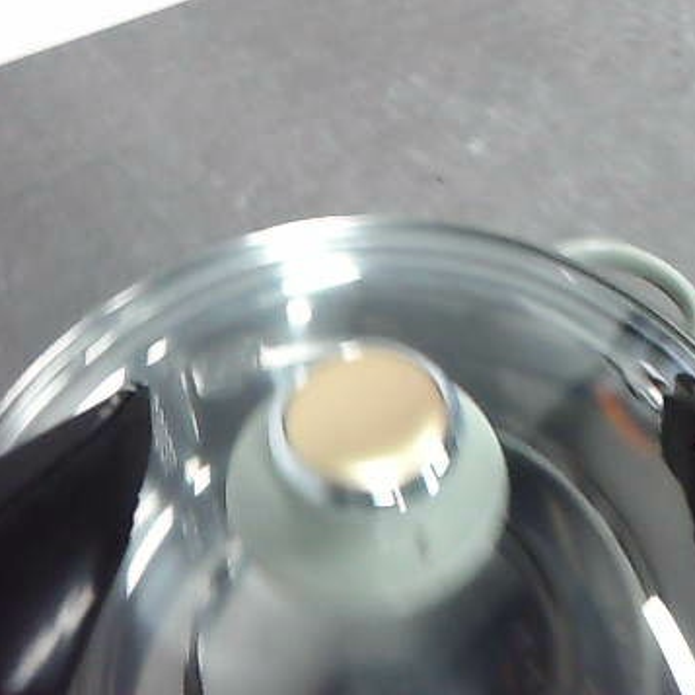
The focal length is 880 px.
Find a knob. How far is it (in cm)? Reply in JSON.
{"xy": [368, 472], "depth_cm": 19.9}
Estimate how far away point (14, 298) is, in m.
0.49
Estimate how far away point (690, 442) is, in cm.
12.5
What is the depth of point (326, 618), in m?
0.20
